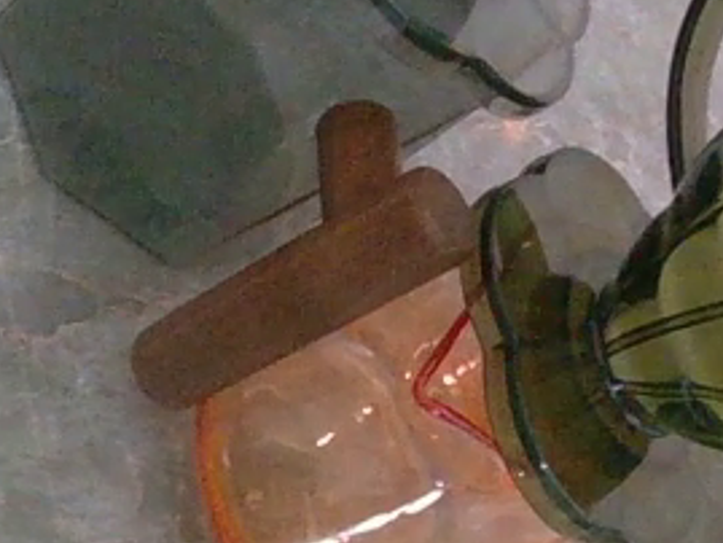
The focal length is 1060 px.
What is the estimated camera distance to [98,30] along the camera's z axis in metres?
0.227

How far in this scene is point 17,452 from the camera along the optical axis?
0.713 feet

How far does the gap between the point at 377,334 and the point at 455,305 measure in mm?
21

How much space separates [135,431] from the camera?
0.786ft

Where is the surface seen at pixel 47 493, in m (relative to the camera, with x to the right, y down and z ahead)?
(-0.065, 0.046, 0.219)

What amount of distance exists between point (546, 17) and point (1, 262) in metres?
0.128

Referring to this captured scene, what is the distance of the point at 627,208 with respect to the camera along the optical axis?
240 mm

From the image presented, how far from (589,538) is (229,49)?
4.56 inches

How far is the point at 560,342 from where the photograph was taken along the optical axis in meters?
0.202

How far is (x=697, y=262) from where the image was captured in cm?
17.9

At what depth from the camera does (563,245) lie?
215 millimetres

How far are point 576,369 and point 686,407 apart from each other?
2.2 cm

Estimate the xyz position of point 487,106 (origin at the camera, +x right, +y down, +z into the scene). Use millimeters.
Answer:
(25, -32, 210)

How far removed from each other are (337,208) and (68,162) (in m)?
0.076

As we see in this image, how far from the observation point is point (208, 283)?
0.272 m

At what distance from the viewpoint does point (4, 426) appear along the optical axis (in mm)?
217

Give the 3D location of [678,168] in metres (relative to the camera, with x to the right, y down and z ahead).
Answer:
(0.065, -0.021, 0.214)
